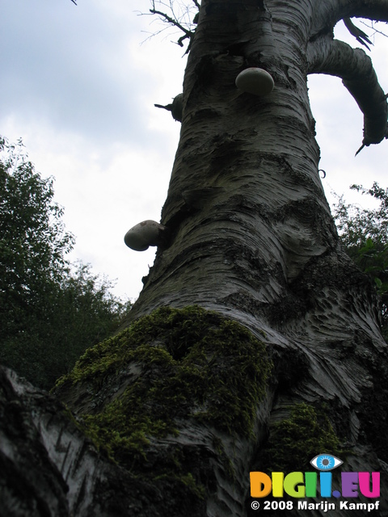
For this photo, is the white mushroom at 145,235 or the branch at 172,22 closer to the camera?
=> the white mushroom
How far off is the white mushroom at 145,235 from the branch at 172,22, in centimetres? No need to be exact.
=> around 205cm
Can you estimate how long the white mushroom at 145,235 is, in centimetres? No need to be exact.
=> around 12cm
